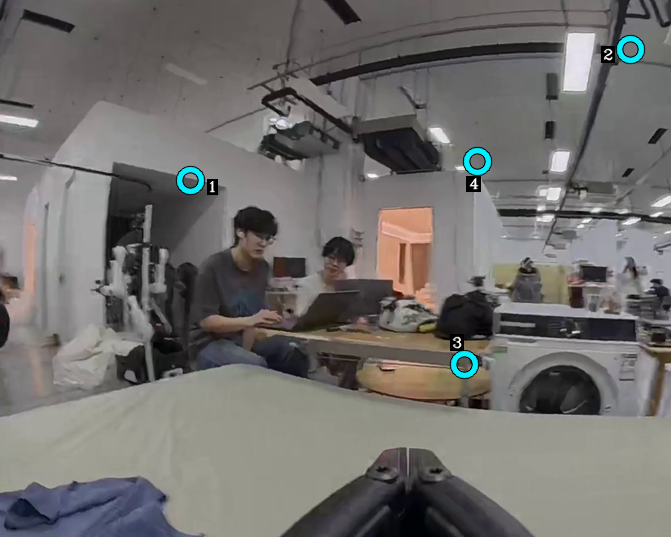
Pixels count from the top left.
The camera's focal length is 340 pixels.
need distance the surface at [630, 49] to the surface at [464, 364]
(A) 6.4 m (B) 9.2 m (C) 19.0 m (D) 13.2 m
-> (A)
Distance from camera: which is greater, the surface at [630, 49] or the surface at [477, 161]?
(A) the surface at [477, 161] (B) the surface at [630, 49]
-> (A)
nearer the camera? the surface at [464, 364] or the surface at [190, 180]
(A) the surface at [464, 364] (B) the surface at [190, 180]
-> (A)
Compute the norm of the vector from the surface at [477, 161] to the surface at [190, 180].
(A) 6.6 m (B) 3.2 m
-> (A)
